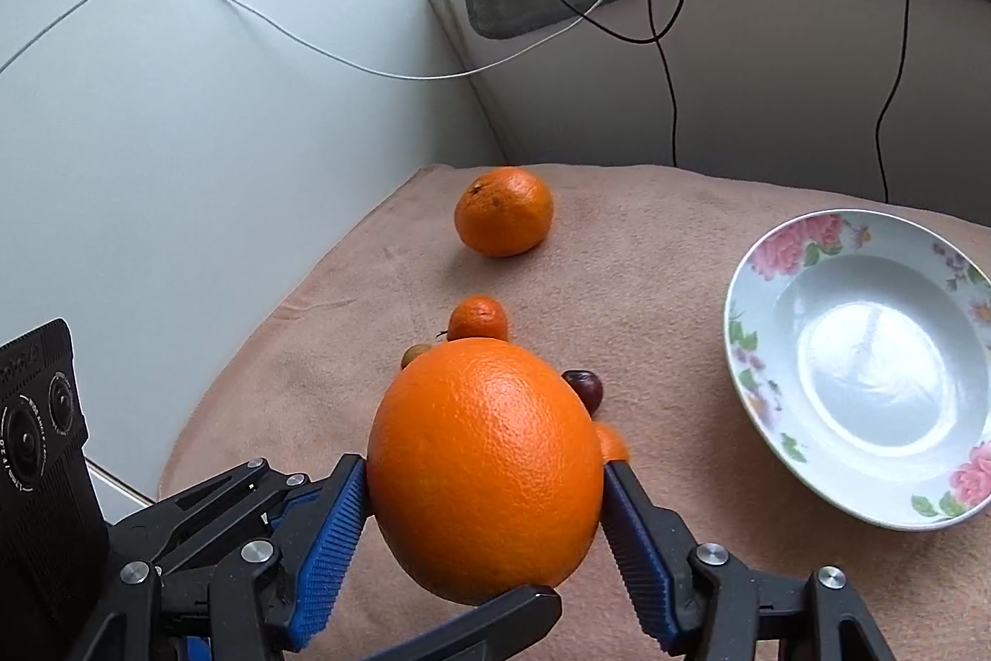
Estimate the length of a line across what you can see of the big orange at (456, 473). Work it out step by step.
Actual size ≈ 5.8 cm
Edges: (370, 494), (597, 441)
Size in the image = √((597 − 370)² + (494 − 441)²) = 233 px
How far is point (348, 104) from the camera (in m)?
0.402
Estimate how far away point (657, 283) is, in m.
0.248
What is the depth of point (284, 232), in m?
0.391
